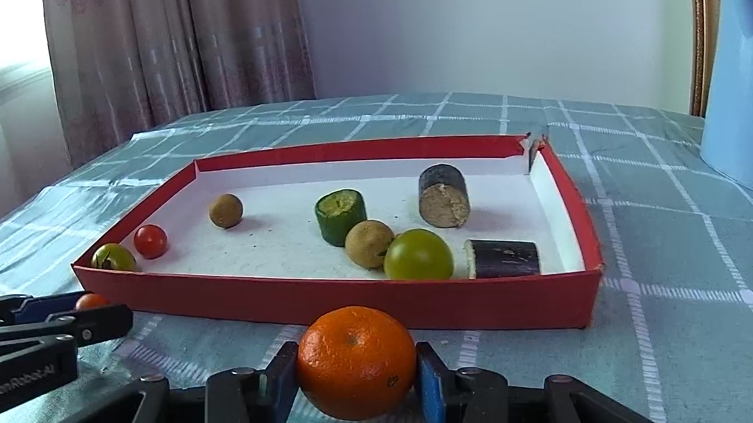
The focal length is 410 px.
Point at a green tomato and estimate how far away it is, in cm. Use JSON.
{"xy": [417, 254], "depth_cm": 20.9}
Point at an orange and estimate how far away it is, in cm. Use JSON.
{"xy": [356, 361], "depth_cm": 12.3}
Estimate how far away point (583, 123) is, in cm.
45.8
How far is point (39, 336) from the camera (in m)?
0.137
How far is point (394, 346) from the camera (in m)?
0.128
